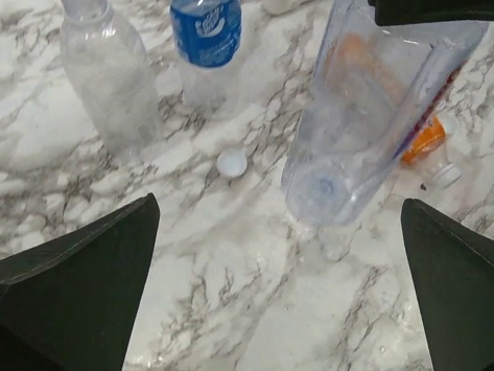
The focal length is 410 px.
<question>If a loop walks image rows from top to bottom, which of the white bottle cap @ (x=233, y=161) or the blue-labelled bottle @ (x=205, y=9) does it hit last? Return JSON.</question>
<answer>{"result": "the white bottle cap"}</answer>
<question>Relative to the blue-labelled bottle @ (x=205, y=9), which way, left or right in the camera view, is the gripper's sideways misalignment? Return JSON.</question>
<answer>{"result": "right"}</answer>
